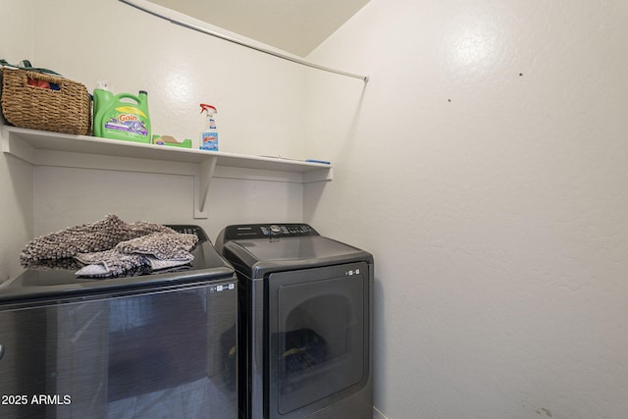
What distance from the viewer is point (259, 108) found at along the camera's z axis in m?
2.06

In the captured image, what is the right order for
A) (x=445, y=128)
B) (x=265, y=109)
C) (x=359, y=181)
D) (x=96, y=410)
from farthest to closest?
(x=265, y=109) → (x=359, y=181) → (x=445, y=128) → (x=96, y=410)

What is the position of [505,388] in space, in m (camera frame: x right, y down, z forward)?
(0.75, 0.70, 1.00)

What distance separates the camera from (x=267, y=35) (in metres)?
1.97

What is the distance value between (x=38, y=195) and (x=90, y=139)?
544 mm

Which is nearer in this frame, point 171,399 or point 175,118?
point 171,399

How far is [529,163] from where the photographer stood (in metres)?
0.95

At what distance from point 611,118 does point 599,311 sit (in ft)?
1.96

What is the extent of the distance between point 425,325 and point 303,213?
4.19ft

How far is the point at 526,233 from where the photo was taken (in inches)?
37.8

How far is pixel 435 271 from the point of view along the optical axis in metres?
1.26

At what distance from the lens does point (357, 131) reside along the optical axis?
1.71m

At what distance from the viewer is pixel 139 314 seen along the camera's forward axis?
81 centimetres

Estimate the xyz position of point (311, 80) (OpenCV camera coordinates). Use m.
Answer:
(-0.02, -1.10, 2.19)

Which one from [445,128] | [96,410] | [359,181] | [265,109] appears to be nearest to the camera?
[96,410]

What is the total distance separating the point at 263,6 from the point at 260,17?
104 millimetres

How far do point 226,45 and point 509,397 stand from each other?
256cm

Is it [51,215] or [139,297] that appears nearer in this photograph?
[139,297]

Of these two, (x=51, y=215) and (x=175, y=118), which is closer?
(x=51, y=215)

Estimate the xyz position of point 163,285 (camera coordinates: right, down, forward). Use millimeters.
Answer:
(-501, 251, 853)

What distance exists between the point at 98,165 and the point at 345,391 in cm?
185

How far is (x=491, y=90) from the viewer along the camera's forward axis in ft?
3.47

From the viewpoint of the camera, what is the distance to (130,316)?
2.60 ft
